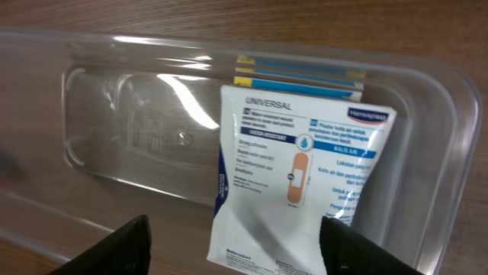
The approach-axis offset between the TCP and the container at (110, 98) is 16 cm.
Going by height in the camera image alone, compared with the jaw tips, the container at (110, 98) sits higher.
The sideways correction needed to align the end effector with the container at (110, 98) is 13 cm left.
